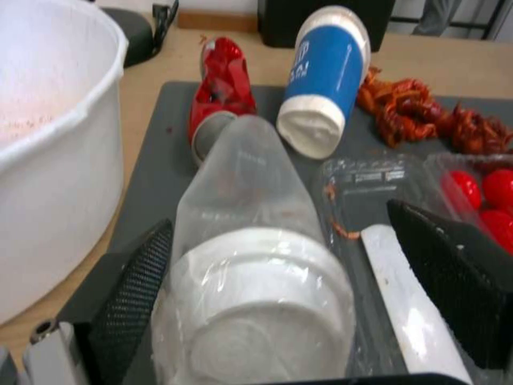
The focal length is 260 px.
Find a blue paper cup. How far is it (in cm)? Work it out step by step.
Pixel: (324, 79)
Endpoints: (290, 73), (358, 90)
Size in the image = sqrt((358 - 290)^2 + (90 - 73)^2) = 70 px
Real size: about 7.4 cm
Depth = focal length * real size / size in the image = 260 * 7.4 / 70 = 27.5 cm
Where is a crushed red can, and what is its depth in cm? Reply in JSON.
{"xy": [222, 91], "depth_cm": 24.6}
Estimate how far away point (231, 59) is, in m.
0.288
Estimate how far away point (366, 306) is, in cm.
18.0
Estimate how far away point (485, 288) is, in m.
0.071
